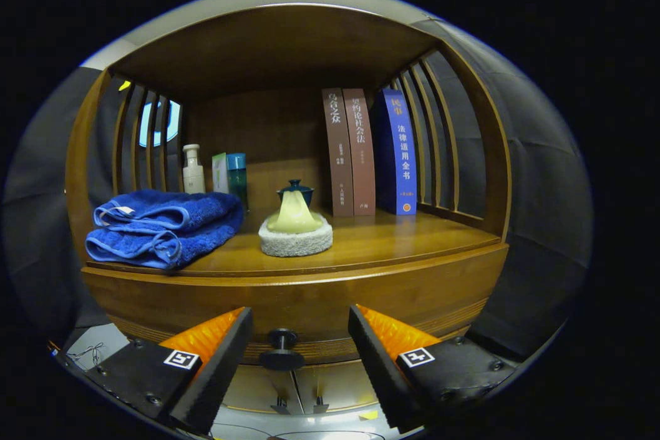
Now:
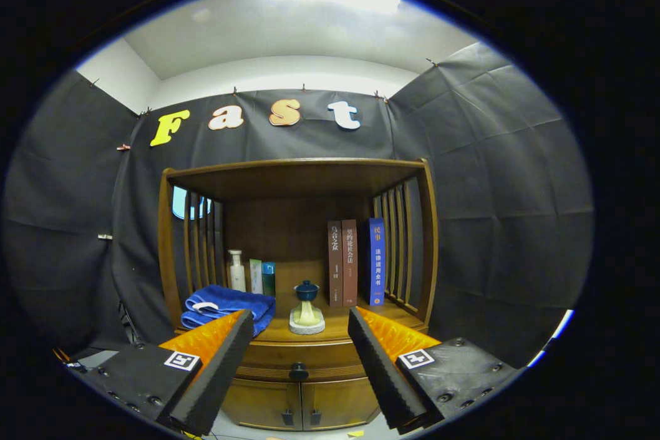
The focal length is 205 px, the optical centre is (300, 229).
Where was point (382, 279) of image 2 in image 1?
[411, 172]
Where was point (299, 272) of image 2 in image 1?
[284, 174]
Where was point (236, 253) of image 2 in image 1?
[190, 147]
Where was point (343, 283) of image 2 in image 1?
[352, 175]
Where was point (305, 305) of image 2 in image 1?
[292, 196]
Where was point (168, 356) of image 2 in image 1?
on the gripper
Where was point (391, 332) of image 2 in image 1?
on the gripper
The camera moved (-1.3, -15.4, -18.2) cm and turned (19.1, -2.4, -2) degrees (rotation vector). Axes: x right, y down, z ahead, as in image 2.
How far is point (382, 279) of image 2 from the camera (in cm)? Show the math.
Match in image 1: (411, 172)
Lens distortion: too large to triangulate
Depth: about 48.8 cm
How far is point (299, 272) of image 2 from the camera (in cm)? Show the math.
Match in image 1: (284, 174)
Lens distortion: too large to triangulate
Depth: about 70.0 cm
